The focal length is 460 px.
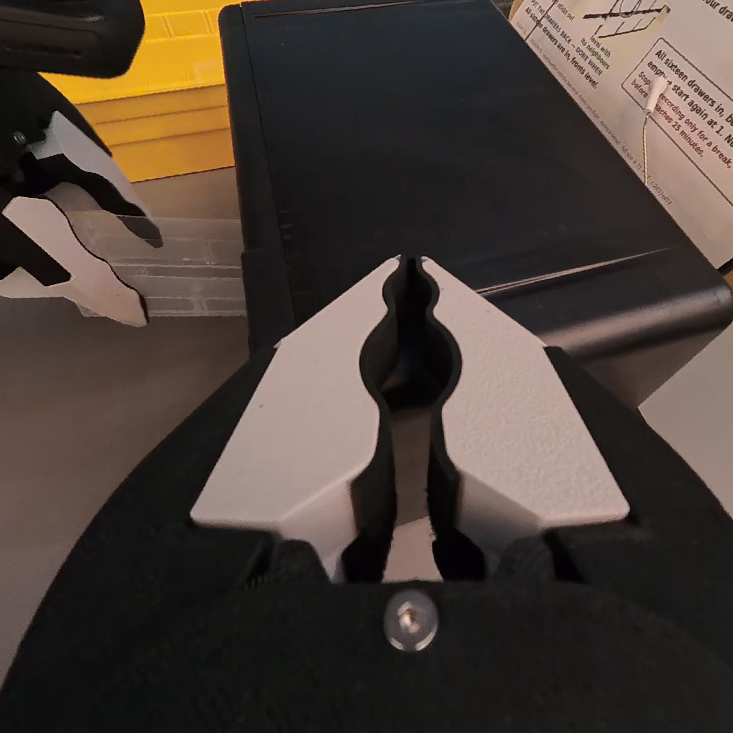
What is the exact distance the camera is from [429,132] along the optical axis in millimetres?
187

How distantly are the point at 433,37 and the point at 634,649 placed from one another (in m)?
0.271

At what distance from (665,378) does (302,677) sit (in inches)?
7.42

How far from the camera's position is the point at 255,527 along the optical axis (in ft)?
0.228

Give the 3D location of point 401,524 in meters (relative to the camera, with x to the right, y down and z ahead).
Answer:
(0.026, 0.102, 0.324)

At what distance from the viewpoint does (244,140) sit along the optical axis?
0.192 meters

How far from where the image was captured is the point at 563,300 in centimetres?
14.6

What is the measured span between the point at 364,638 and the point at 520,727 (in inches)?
0.66

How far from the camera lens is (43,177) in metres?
0.258

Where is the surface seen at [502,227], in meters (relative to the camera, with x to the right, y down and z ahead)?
(0.051, -0.053, 0.160)

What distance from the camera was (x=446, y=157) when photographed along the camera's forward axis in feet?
0.588

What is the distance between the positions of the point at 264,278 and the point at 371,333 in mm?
72

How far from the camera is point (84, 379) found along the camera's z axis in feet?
1.279

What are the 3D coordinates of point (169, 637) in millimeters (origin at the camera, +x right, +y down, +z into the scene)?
(-20, 28, 56)

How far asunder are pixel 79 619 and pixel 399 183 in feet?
0.517

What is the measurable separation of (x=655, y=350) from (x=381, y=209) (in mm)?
111

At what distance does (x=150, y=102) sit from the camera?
0.406 meters

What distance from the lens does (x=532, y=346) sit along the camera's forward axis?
0.305 feet
